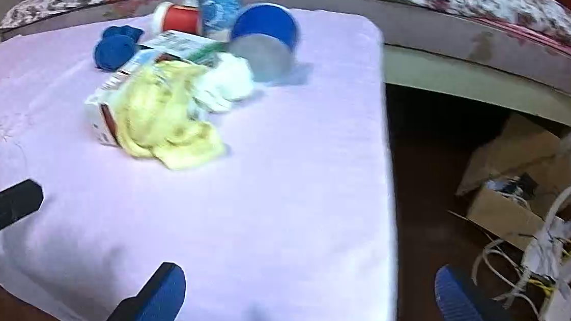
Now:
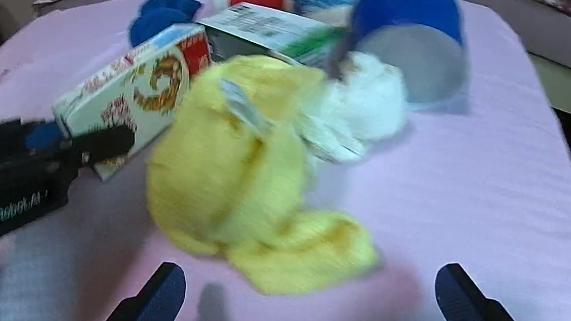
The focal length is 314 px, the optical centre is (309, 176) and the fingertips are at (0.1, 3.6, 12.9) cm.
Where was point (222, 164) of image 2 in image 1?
[151, 102]
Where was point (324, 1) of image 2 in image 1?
[219, 26]
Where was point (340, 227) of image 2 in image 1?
[204, 128]
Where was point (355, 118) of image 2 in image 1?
[222, 86]
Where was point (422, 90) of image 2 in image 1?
[266, 72]
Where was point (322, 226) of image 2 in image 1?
[197, 129]
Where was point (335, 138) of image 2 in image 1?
[212, 98]
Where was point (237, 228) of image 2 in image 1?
[156, 133]
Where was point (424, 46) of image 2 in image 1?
[263, 46]
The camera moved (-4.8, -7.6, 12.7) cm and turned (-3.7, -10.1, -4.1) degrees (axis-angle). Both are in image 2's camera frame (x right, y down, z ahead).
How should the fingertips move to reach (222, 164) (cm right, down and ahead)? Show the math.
Same point in image 1: (151, 102)
Lens distortion: too large to triangulate
Depth ≈ 10.5 cm
Right of the camera = (x - centre x) × depth / focal length = (222 - 309) × 10.5 / 314 = -2.9 cm
Down from the camera = (y - centre y) × depth / focal length = (164 - 176) × 10.5 / 314 = -0.4 cm
Offset = (right, down, depth) - fingertips = (-2.9, -0.4, 10.5) - (0.1, 3.6, 12.9) = (-3.0, -4.0, -2.4) cm
Between the fingers? no
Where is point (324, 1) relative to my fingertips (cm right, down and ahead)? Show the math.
Same point in image 1: (219, 26)
Lens distortion: too large to triangulate
Depth ≈ 22.0 cm
Right of the camera ≈ 1.2 cm
Down from the camera ≈ -13.8 cm
Offset = (right, down, depth) - fingertips = (1.2, -13.8, 22.0) - (0.1, 3.6, 12.9) = (1.1, -17.4, 9.1) cm
Between the fingers? no
